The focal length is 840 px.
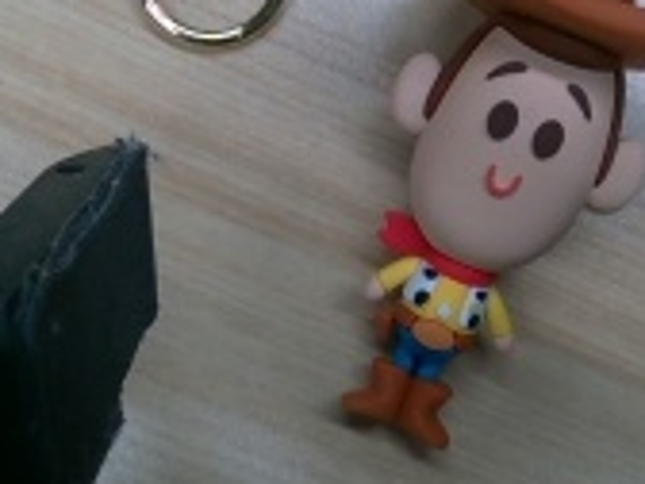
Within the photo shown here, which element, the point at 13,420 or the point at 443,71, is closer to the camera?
the point at 13,420

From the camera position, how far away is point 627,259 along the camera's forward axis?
13.1cm

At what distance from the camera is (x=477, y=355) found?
129 mm

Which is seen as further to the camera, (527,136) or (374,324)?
(374,324)

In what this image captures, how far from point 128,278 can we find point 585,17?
0.199 feet

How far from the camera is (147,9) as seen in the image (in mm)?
123

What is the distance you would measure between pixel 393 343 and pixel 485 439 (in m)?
0.022

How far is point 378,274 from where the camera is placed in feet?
0.393

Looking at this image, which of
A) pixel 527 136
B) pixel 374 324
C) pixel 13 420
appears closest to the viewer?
pixel 13 420

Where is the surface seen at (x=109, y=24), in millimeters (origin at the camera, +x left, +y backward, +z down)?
(32, -125, -33)

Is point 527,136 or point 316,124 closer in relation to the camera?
point 527,136

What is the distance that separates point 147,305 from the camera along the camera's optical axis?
0.341 feet

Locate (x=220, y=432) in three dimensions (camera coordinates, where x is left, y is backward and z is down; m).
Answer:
(0.015, -0.126, 0.028)

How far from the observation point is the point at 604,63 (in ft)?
0.347

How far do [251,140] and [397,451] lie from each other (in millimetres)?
52

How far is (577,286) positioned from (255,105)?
0.189 ft

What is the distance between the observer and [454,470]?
12.9cm

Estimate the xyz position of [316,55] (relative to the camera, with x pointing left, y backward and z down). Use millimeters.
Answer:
(1, -127, -29)

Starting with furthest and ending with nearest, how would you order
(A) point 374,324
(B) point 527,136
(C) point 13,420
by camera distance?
(A) point 374,324, (B) point 527,136, (C) point 13,420

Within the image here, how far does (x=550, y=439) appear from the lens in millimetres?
130

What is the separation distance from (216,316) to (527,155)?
0.169 feet

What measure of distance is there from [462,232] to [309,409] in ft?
0.122

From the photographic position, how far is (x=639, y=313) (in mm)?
131
